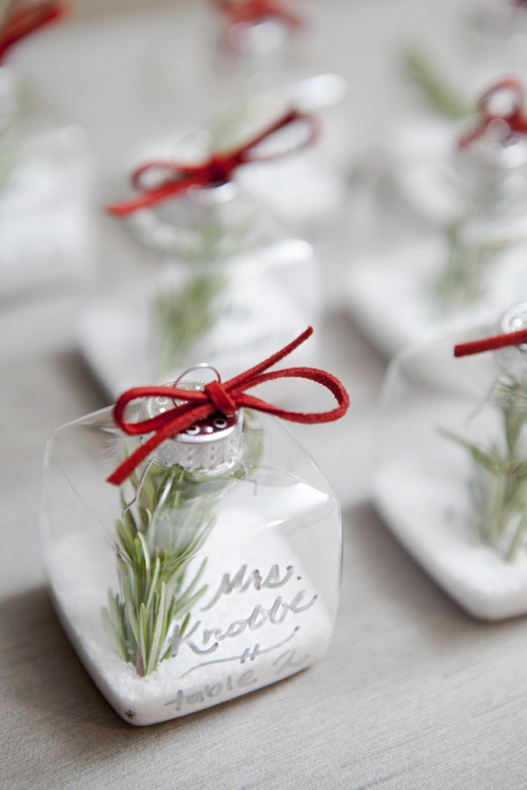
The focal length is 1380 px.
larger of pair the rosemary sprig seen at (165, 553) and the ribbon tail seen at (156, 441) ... the rosemary sprig
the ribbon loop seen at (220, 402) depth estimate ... 30.8 cm
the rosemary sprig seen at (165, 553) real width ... 2.1 cm
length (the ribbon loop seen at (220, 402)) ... 4.9 cm
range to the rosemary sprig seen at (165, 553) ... 31.1 cm
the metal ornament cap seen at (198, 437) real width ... 2.5 cm
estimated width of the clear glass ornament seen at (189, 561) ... 7.7 cm
